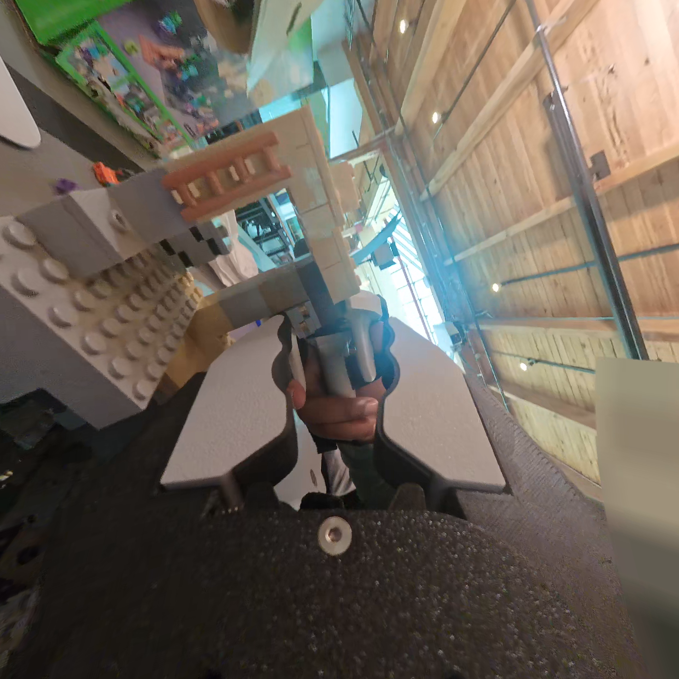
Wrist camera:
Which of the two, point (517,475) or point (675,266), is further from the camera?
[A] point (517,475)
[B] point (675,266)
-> B
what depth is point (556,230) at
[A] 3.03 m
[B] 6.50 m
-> A
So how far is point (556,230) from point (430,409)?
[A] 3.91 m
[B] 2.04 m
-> A
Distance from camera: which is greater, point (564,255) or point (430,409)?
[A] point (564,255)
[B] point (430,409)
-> A
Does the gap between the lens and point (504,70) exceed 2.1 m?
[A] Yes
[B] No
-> A
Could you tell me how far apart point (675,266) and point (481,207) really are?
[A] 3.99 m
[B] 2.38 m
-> B
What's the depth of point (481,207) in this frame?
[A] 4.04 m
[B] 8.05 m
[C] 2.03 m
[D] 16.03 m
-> A
